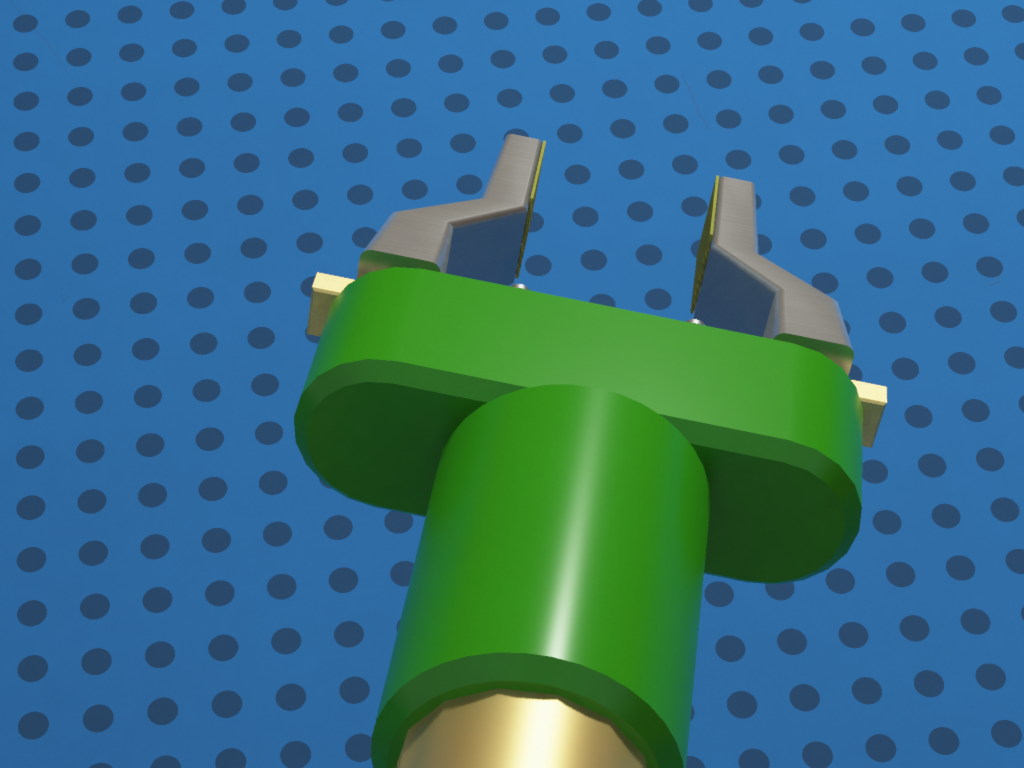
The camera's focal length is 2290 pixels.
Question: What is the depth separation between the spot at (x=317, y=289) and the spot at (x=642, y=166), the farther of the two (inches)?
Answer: 17.1

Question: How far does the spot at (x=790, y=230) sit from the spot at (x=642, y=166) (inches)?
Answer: 2.5

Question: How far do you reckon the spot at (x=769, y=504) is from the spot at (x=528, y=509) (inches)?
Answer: 2.3

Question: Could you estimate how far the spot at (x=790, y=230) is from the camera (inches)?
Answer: 33.7

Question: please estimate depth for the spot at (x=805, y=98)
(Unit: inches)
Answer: 35.2

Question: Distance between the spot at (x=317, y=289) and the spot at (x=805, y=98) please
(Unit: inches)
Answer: 19.2

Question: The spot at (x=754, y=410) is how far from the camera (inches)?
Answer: 16.2

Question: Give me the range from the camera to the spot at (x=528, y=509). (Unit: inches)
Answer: 14.6

